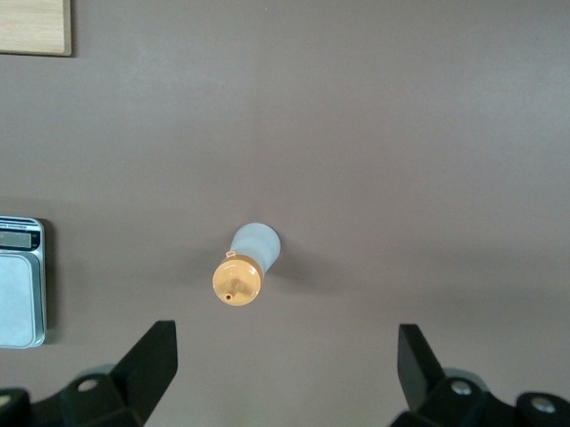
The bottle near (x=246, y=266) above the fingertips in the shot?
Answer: Yes.
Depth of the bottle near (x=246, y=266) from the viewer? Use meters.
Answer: Approximately 0.410 metres.
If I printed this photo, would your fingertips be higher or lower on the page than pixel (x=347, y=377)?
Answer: In the photo, the fingertips appear higher than pixel (x=347, y=377).
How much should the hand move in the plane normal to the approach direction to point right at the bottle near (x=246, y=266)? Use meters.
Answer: The in-plane displacement from the gripper axis to the bottle near (x=246, y=266) amounts to 0.061 metres left and 0.047 metres down.
